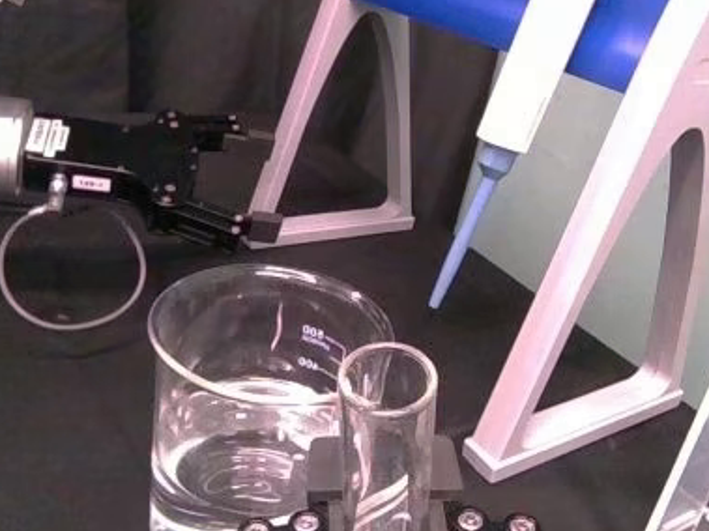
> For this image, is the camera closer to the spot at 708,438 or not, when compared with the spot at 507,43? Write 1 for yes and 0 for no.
1
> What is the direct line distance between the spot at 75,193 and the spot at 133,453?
150 mm
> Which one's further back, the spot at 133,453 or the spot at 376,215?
the spot at 376,215
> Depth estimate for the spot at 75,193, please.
415 mm
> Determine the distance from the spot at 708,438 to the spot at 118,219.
445 mm
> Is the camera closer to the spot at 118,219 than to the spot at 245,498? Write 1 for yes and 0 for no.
0
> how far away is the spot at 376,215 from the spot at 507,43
279 mm
